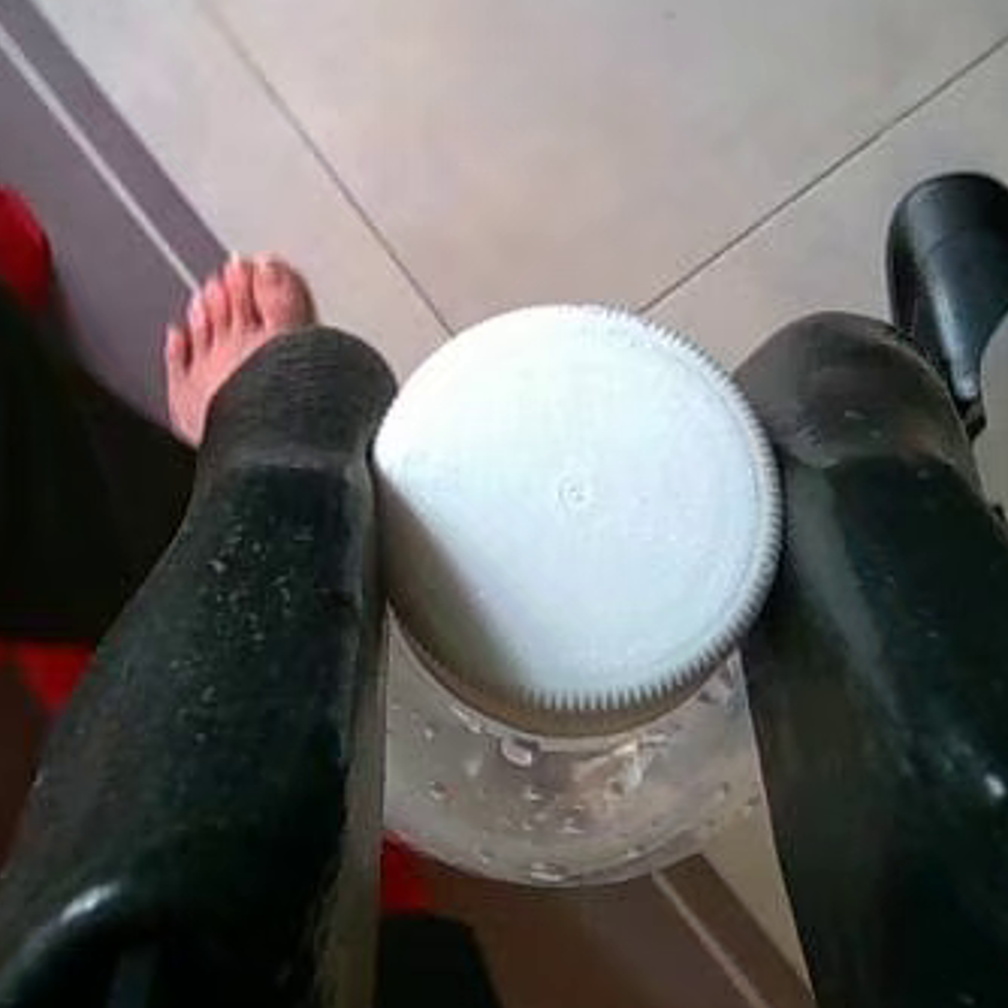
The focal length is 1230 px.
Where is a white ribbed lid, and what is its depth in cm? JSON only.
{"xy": [574, 469], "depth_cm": 8.1}
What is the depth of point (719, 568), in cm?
7.7
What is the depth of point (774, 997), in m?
0.71
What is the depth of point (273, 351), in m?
0.10
